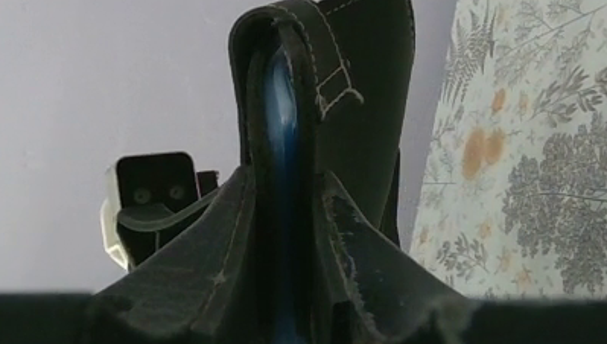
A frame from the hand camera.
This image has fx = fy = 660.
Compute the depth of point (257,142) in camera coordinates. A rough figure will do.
about 0.14 m
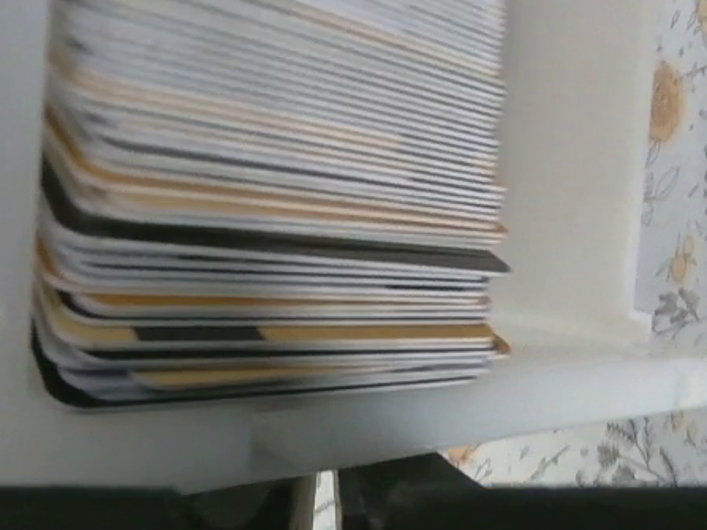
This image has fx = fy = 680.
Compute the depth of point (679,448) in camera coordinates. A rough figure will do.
about 0.29 m
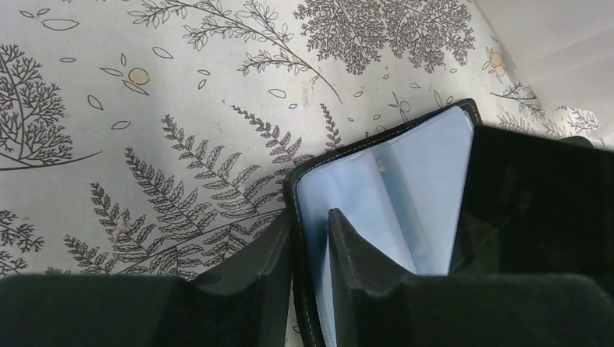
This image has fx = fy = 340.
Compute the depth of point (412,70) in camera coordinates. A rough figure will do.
about 0.19 m
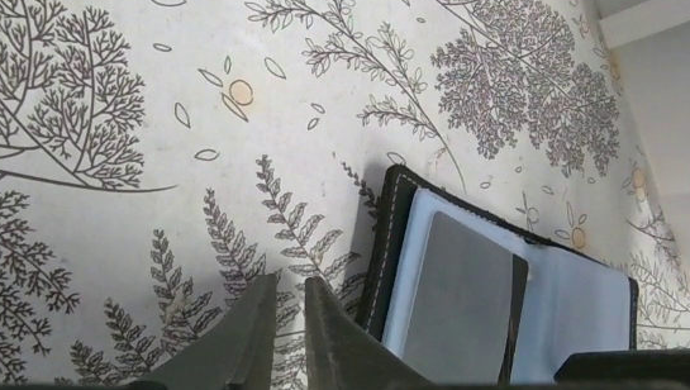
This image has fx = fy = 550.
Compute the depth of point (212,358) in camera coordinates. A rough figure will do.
about 0.09 m
